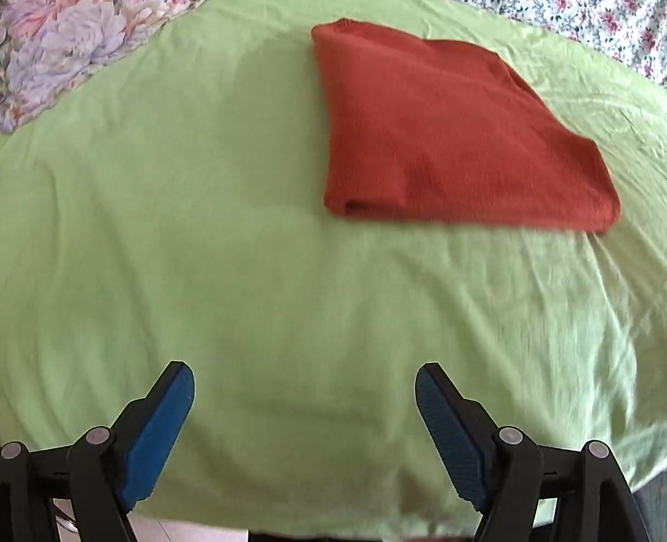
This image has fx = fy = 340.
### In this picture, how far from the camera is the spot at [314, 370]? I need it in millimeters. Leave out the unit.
156

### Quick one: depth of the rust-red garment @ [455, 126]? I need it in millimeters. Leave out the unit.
220

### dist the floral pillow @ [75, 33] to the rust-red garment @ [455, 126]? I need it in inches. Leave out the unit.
21.0

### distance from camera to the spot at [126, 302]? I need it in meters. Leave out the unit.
0.164

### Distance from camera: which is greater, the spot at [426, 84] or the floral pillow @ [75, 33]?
floral pillow @ [75, 33]

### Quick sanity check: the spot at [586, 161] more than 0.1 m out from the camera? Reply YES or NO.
YES

